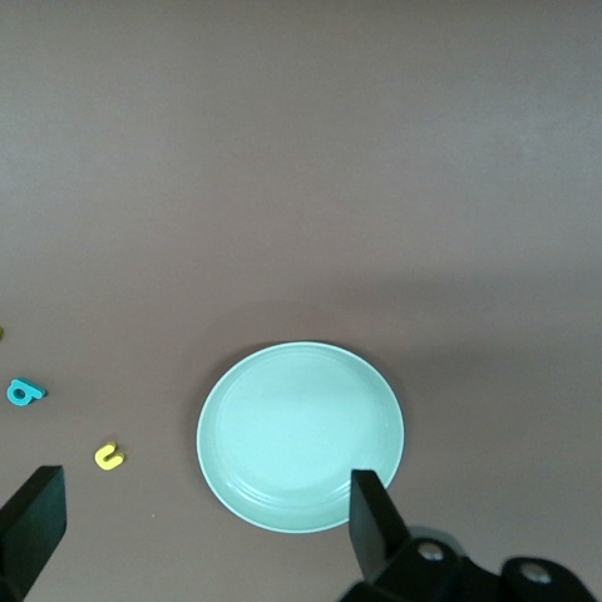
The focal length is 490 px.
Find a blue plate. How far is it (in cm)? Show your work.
Position in the image: (300, 414)
Endpoints: (223, 504), (373, 368)
Size in pixels = √((373 - 223)² + (504 - 368)²) = 202 px
True size ≈ 19.8 cm
Distance = focal length × true size / size in pixels = 490 × 19.8 / 202 = 48.0 cm
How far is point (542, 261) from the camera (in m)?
0.455
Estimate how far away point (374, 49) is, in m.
0.417
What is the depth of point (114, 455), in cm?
48.5
